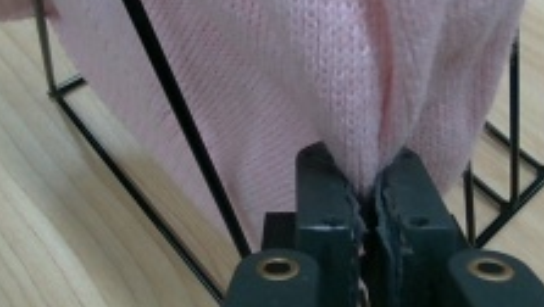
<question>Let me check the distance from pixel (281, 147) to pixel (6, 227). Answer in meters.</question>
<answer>0.161 m</answer>
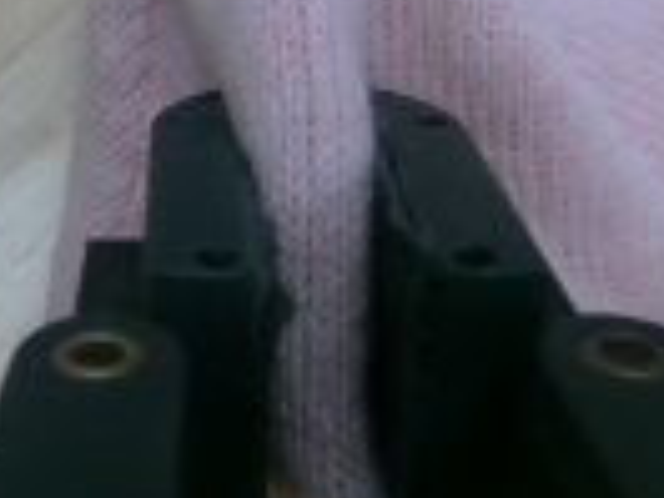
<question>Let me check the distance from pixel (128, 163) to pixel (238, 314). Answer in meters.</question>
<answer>0.049 m</answer>
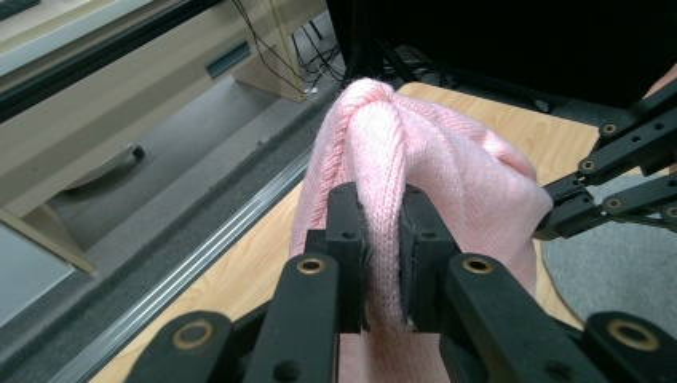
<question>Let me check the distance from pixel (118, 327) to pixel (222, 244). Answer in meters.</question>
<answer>0.397 m</answer>
